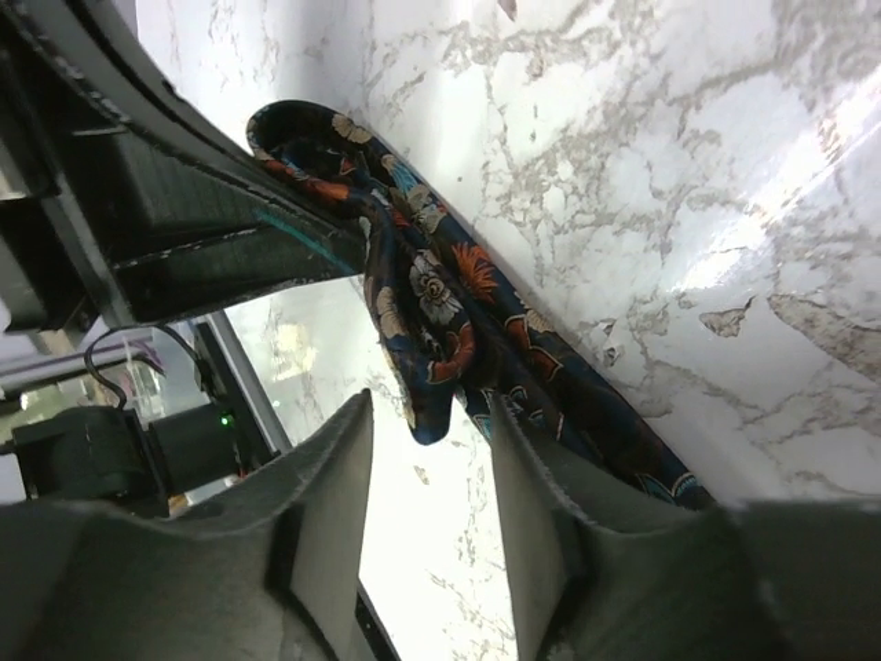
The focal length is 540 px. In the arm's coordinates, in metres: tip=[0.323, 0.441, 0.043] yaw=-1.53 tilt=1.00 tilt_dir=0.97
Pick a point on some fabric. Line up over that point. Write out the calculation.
Fabric: pixel (460, 336)
Going straight down, the gripper lands at: (431, 406)
Gap right in the picture ≈ -0.003 m
Gap up in the picture ≈ 0.016 m
Picture right, in the arm's axes = (cos(yaw), sin(yaw)) = (cos(-1.53), sin(-1.53)) = (0.041, -0.999)
Picture up, in the arm's axes = (-sin(yaw), cos(yaw)) = (0.999, 0.041)
Move = gap right × picture right + gap up × picture up = -0.003 × (0.041, -0.999) + 0.016 × (0.999, 0.041) = (0.016, 0.004) m
New position = tip + move = (0.323, 0.441) + (0.016, 0.004) = (0.339, 0.445) m
Length of the move = √(0.016² + 0.004²) = 0.016 m
Lined up before the move (within 0.02 m)? 0.016 < 0.02, so yes
